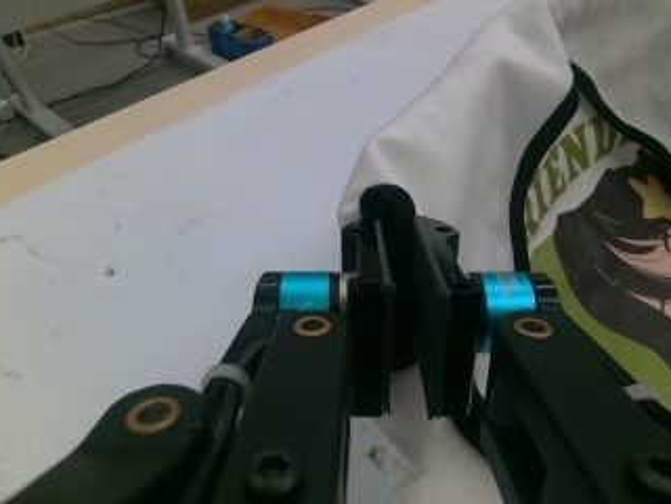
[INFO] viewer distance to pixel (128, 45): 74.5 inches
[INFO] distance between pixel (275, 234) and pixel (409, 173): 4.4 inches
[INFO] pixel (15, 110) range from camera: 59.2 inches
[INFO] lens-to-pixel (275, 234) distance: 9.6 inches
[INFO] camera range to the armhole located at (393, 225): 4.5 inches
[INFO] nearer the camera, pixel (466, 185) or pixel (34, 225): Pixel (466, 185)
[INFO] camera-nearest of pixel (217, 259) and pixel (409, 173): Pixel (409, 173)
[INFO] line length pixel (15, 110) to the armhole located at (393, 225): 70.7 inches
